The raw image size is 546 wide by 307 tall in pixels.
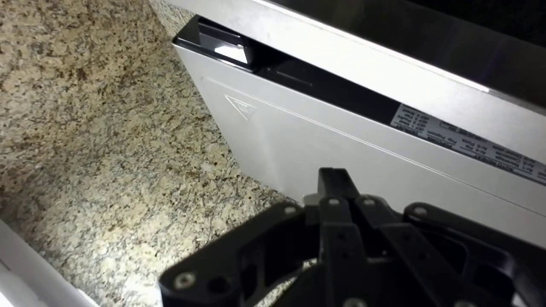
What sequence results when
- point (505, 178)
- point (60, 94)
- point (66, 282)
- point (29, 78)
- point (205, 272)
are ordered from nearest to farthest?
point (205, 272) → point (505, 178) → point (66, 282) → point (29, 78) → point (60, 94)

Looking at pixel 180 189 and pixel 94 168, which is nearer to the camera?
pixel 180 189

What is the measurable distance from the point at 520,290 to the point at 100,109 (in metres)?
0.849

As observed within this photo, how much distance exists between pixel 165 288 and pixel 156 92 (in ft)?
2.479

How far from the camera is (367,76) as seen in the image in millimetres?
194

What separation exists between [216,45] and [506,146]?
0.221 m

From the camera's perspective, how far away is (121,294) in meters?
0.534

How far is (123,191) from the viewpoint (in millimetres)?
636

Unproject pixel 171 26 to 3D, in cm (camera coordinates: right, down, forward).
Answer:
(-27.2, -33.4, 82.0)

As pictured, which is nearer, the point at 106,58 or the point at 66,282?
the point at 66,282

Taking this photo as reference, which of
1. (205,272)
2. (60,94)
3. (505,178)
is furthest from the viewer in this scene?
(60,94)

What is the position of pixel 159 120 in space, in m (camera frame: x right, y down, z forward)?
(-0.265, -0.077, 0.717)

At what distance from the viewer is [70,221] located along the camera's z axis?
62.1cm

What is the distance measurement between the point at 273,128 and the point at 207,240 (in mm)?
319

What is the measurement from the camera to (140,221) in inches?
23.53

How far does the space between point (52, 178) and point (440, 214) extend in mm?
784

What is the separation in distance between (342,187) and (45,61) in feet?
2.373

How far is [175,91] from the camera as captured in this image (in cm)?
75.7

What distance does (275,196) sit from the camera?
581 mm

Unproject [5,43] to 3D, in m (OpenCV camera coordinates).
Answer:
(-0.486, -0.199, 0.565)

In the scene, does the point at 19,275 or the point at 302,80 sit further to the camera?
the point at 19,275

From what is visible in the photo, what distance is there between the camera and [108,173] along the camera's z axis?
2.177 feet

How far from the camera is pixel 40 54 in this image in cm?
61.9
